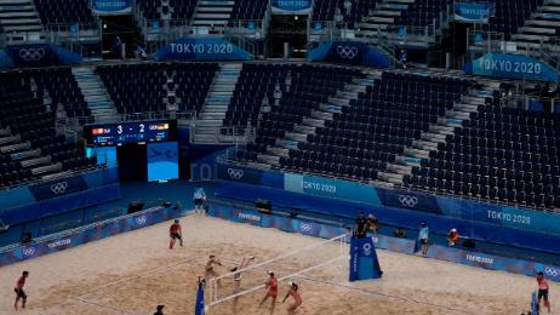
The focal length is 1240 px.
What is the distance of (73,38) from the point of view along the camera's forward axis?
198 ft

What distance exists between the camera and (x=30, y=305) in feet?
125

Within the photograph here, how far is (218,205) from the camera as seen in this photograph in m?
49.5

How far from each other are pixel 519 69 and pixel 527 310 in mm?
17387

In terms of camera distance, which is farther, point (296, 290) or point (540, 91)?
point (540, 91)

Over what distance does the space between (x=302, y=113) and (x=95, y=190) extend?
1016cm

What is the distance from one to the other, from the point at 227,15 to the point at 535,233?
2433cm

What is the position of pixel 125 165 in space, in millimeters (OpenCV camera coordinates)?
(-6856, 349, 55367)

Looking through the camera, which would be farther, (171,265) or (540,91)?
(540,91)

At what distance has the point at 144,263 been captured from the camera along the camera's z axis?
42573 mm

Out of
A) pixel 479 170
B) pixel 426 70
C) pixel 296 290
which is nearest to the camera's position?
pixel 296 290

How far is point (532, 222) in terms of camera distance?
145 ft

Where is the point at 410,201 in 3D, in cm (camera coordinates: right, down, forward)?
(497, 169, 4718)

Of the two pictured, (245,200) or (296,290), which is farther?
(245,200)

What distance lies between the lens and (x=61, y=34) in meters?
60.1

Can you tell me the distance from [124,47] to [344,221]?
716 inches

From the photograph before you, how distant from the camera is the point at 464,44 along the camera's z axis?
2301 inches

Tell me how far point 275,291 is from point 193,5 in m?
29.5

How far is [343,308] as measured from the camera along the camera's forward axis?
3765cm

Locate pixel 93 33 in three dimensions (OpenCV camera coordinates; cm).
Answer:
(-907, -607, 6090)

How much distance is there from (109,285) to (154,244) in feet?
17.0

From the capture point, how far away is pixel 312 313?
37.2 metres

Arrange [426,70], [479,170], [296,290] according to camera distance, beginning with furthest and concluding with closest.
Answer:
[426,70]
[479,170]
[296,290]
